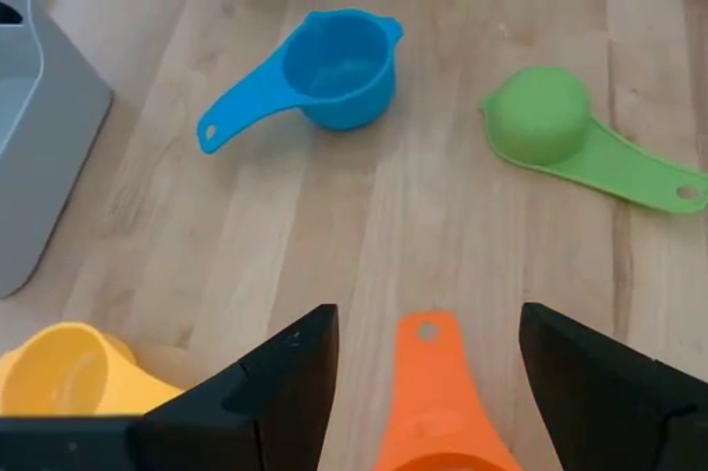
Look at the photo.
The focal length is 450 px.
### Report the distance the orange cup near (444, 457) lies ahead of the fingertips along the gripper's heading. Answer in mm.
41 mm.

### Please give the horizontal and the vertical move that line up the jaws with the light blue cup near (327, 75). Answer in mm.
Left 54 mm; up 65 mm.

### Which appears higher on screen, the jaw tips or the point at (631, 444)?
The jaw tips.

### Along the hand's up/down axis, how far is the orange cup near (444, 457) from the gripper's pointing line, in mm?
Down 80 mm.

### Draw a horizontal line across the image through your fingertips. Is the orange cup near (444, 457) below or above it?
Below.

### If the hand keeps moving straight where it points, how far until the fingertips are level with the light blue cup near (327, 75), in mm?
227 mm.

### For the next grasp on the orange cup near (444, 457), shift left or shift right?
Right.

